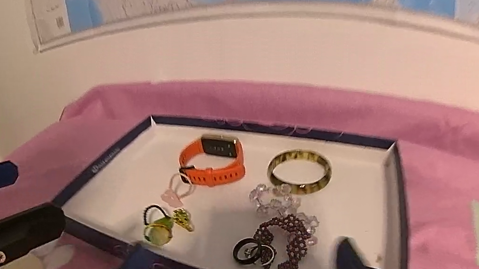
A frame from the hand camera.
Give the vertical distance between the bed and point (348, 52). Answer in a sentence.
Measured up from the bed, point (348, 52) is at 0.091 metres.
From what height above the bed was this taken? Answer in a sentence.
The lens's height over the bed is 0.177 metres.
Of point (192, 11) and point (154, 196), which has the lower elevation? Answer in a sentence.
The one that's lower is point (154, 196).
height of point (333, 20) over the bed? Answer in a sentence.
Relative to the bed, the height of point (333, 20) is 0.131 metres.
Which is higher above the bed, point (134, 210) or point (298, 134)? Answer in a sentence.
Of point (134, 210) and point (298, 134), point (298, 134) is higher.
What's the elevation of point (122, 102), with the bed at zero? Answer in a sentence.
Measured up from the bed, point (122, 102) is at 0.016 metres.
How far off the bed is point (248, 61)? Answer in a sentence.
Point (248, 61) is 0.072 metres above the bed.
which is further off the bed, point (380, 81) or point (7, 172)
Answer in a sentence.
The one that's higher is point (7, 172).
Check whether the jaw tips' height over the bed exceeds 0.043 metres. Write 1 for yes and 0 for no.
1
